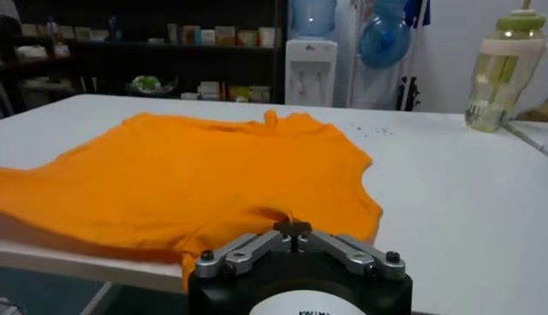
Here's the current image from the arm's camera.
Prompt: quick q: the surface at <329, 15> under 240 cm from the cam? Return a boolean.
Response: true

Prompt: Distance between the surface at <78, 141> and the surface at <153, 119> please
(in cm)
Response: The segment joining the surface at <78, 141> and the surface at <153, 119> has a length of 16.1 cm.

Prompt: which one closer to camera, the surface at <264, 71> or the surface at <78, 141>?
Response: Of the surface at <264, 71> and the surface at <78, 141>, the camera is closer to the surface at <78, 141>.

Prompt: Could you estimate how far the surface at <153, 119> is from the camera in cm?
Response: From where the picture was taken, the surface at <153, 119> is about 67.7 cm away.

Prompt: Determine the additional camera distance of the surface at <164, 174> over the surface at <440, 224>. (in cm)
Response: From the camera, the surface at <164, 174> is more distant than the surface at <440, 224> by 10.4 cm.

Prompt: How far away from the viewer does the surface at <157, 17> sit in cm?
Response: From the viewpoint of this photo, the surface at <157, 17> is 201.1 cm away.

